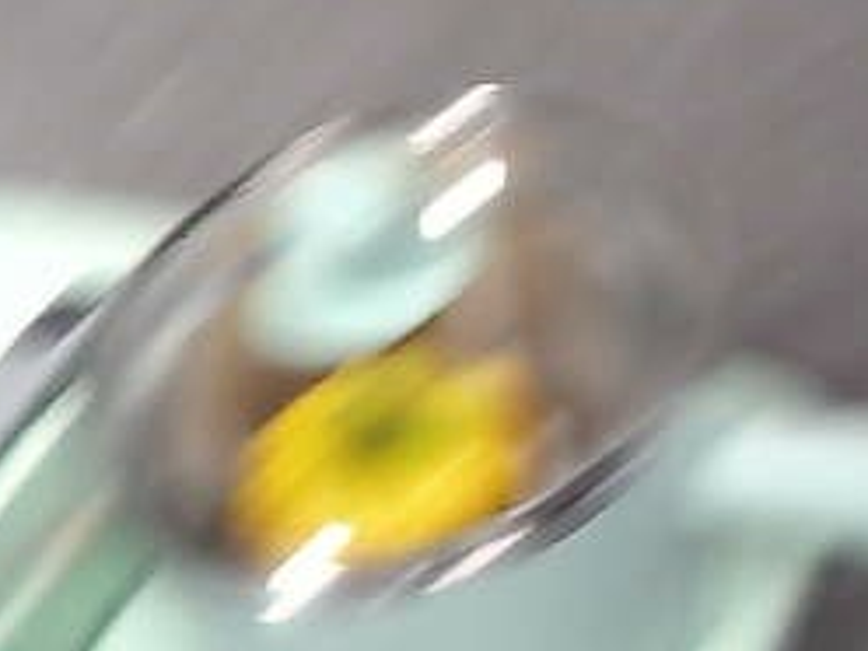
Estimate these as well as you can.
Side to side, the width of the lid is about 15.6 centimeters.
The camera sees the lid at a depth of 37.6 centimeters.
